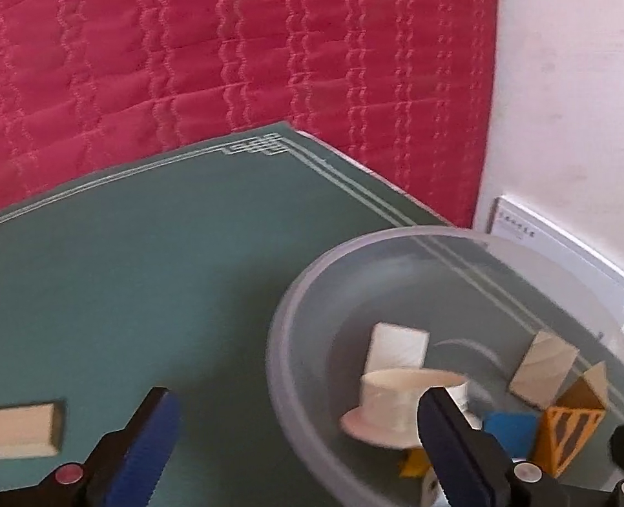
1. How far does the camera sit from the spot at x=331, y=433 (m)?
approximately 0.176 meters
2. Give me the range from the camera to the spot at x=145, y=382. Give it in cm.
approximately 21.8 centimeters
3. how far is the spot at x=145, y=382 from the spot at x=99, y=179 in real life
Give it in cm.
approximately 32.9 centimeters
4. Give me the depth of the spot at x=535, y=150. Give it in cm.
approximately 76.0 centimeters
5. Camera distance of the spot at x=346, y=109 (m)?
approximately 0.615 meters
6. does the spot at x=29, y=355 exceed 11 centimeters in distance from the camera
yes
